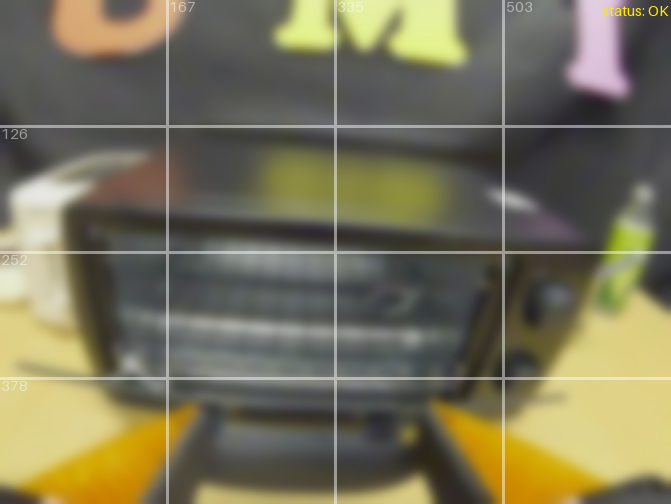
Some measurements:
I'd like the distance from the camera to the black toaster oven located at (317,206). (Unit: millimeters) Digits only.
235
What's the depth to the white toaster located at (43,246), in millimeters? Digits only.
304
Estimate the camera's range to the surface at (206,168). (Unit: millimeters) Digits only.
300
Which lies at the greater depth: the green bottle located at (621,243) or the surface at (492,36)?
surface at (492,36)
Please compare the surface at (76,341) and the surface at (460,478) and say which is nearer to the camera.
surface at (460,478)
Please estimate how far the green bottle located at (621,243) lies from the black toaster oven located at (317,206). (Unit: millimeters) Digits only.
456
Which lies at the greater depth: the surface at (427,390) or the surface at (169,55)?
surface at (169,55)
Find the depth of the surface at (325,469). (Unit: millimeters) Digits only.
141
